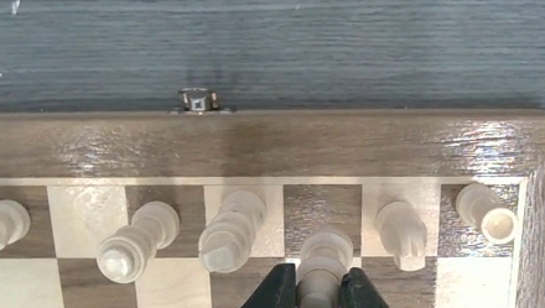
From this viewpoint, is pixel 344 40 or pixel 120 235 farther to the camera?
pixel 344 40

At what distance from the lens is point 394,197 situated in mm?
205

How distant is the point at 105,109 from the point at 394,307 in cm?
14.6

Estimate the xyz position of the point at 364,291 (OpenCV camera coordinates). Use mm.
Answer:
(20, 30, 114)

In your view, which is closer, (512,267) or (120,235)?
(120,235)

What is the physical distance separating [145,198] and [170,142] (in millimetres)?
24

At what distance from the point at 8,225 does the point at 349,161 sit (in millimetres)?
129

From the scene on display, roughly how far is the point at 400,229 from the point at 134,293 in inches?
4.46

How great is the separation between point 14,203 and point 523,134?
19.7 centimetres

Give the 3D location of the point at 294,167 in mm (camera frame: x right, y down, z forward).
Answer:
(9, 6, 206)

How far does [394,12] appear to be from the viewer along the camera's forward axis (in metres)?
0.218

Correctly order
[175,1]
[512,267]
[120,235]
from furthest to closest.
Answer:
[175,1] > [512,267] > [120,235]

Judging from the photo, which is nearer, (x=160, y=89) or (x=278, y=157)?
(x=278, y=157)

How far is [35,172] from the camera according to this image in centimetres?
21.6

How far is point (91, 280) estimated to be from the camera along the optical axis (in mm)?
221

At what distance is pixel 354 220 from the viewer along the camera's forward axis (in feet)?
0.681

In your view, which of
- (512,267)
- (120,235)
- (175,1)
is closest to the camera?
(120,235)

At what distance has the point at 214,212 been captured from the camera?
0.695 ft

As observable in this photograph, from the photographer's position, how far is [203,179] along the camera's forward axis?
210 mm

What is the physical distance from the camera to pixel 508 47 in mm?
216

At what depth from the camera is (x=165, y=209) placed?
0.678 feet

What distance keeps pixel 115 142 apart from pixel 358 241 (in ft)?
0.330

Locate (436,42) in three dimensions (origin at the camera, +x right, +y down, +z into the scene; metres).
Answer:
(0.067, -0.045, 0.219)
